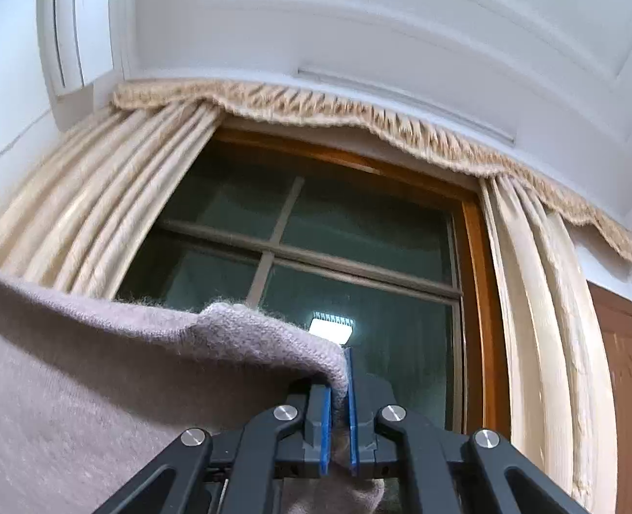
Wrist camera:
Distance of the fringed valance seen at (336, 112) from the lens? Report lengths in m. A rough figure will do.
1.17
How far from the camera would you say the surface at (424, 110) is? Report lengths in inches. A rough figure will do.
49
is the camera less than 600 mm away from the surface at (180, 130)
No
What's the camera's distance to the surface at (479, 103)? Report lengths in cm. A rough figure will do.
118
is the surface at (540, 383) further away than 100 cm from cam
No
